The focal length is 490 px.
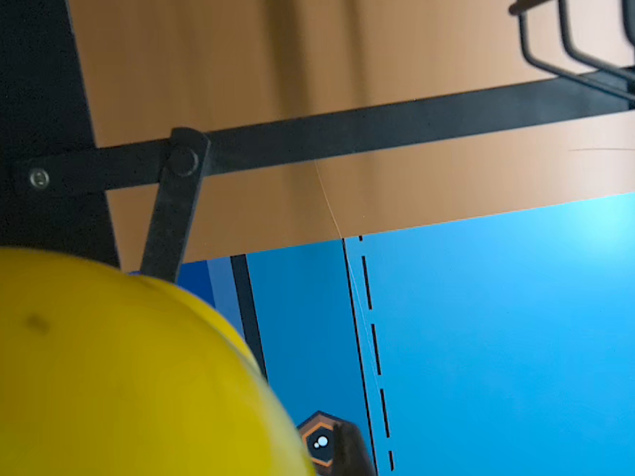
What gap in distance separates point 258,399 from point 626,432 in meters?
0.363

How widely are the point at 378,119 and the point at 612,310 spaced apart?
265 mm

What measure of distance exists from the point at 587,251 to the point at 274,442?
11.83 inches

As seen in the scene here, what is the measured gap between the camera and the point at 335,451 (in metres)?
0.087

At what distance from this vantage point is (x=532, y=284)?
0.321m

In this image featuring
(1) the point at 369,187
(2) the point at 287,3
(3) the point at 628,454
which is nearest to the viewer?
(2) the point at 287,3

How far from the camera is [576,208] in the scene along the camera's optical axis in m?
0.307

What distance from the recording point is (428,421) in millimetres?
350

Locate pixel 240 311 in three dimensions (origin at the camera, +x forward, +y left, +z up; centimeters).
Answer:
(32.9, 5.1, -4.3)

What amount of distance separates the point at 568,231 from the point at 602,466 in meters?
0.160

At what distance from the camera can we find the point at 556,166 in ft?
0.981

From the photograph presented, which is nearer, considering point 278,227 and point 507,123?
point 507,123

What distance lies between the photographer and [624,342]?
0.332 metres

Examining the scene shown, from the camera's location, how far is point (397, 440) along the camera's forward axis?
1.163 feet

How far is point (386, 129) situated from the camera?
5.50 inches

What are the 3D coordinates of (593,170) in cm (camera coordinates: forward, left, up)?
(30.0, -17.0, 4.0)

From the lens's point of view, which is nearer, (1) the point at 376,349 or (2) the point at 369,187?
(2) the point at 369,187

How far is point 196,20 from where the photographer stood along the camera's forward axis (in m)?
0.275

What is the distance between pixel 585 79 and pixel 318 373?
0.254 meters

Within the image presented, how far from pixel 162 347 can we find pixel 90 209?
3.93 inches

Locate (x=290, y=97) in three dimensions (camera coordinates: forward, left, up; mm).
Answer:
(288, 17, 81)

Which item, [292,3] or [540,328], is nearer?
[292,3]

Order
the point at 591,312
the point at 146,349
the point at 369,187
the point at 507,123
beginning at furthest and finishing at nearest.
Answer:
the point at 591,312, the point at 369,187, the point at 507,123, the point at 146,349
